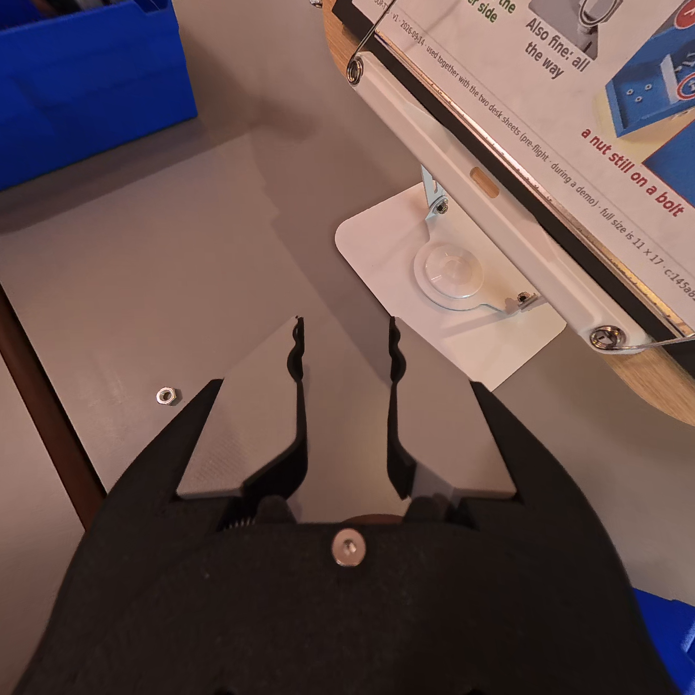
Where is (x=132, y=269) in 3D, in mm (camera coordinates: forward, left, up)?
(271, 200, 73)

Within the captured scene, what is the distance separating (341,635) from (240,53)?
56.7 centimetres

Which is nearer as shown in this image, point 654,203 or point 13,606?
point 654,203

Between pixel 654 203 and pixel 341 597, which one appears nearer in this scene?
pixel 341 597

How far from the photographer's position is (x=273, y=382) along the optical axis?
0.300ft

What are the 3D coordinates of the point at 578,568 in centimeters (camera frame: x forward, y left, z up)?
(5.1, -4.0, -3.9)

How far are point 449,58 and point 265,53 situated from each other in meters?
0.389

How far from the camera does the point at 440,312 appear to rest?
0.291 metres

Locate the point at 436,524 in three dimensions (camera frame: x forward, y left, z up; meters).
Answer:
(0.054, -0.017, -0.033)

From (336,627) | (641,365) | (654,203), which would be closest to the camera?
(336,627)

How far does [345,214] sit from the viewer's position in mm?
321

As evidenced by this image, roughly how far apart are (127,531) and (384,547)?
4.8cm

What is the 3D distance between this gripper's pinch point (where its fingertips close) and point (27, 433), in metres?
0.261

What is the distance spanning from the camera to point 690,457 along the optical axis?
0.275 m

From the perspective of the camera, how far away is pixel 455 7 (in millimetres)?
136

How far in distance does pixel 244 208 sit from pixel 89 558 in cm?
32.2

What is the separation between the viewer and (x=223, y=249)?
0.289 metres

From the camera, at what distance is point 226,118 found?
1.133 feet

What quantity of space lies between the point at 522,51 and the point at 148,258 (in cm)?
30.7

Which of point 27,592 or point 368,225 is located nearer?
point 27,592

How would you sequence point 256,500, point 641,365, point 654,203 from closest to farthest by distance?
point 256,500, point 654,203, point 641,365

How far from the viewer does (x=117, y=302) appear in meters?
0.259

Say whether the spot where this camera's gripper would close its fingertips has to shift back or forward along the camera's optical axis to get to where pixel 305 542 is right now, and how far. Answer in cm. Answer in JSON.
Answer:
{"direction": "back", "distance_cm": 10.2}

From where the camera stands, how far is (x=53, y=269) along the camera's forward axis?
262mm

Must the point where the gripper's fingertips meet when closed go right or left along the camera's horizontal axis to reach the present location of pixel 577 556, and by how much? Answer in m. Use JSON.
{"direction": "right", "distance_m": 0.042}

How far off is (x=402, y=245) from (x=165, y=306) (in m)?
0.240

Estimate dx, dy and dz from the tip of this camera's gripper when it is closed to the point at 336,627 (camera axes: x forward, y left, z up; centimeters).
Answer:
(-11.1, 0.1, -5.4)
